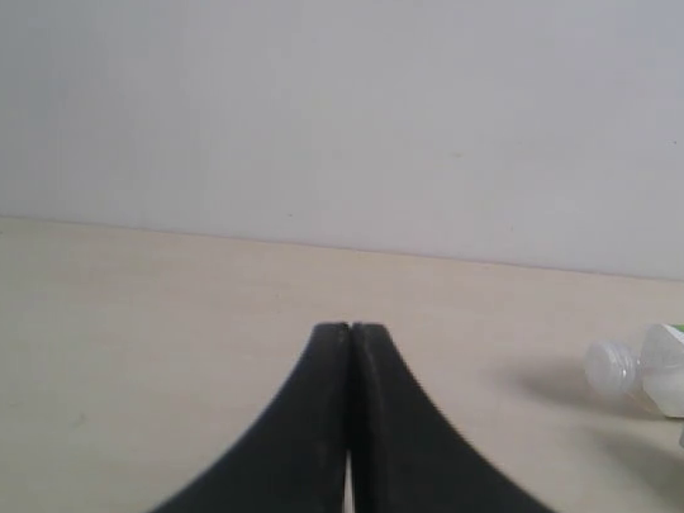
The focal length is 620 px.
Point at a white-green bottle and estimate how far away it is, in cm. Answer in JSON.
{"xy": [683, 362], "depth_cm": 47.6}
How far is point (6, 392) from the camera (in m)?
0.44
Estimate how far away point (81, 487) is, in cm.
37.2
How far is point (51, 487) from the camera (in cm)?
36.9
